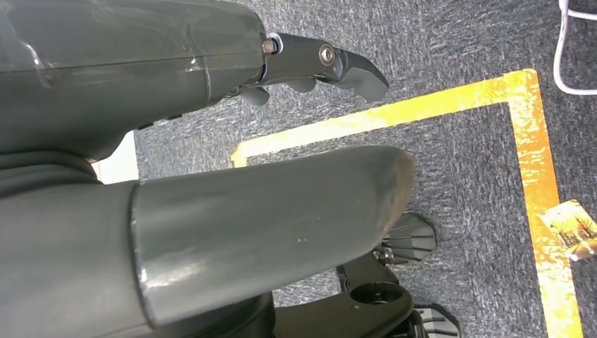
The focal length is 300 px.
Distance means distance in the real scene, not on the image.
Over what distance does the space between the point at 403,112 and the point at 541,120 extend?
8.36 inches

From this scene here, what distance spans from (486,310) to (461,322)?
5.1 centimetres

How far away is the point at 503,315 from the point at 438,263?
12.6 cm

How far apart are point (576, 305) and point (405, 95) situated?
16.95 inches

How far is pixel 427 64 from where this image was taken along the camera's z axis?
55.7 centimetres

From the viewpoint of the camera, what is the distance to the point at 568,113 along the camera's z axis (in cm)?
45.9

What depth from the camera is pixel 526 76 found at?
48.2 centimetres

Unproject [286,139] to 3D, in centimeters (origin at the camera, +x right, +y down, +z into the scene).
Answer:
(-3.0, -6.3, 71.3)

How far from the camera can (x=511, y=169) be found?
0.496m

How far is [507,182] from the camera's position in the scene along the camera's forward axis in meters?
0.500

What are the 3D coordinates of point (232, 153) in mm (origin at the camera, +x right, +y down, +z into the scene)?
(-174, -33, 796)

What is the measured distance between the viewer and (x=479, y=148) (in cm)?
51.9

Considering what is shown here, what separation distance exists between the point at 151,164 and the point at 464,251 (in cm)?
89.1

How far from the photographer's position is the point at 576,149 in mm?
456

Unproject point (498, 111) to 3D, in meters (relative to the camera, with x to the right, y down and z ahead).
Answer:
(0.333, -0.092, 0.504)

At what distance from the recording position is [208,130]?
836 mm

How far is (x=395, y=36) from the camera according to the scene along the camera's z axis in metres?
0.586

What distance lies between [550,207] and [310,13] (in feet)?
1.928

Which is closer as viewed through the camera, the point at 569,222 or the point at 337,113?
the point at 569,222

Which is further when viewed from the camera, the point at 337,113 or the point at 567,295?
the point at 337,113
